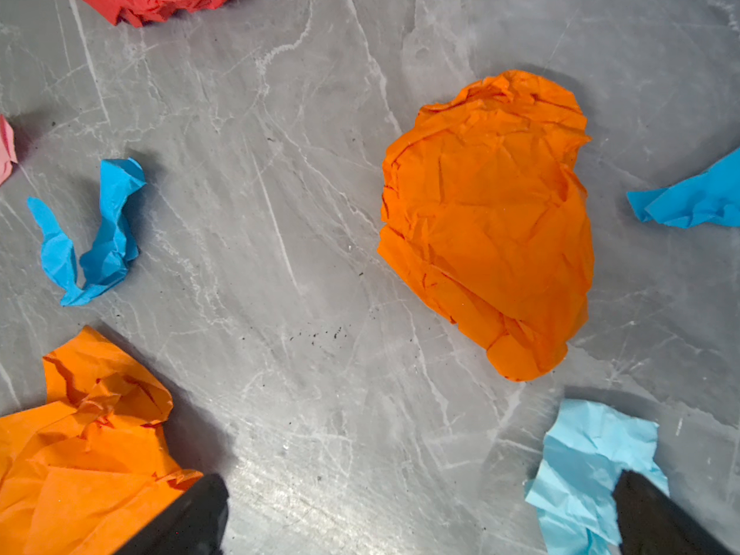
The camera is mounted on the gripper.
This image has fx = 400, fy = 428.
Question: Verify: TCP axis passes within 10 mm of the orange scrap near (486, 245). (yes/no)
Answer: No.

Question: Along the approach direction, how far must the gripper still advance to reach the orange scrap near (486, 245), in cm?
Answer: 8.5 cm.

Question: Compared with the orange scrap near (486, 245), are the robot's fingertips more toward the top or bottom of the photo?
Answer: Bottom.

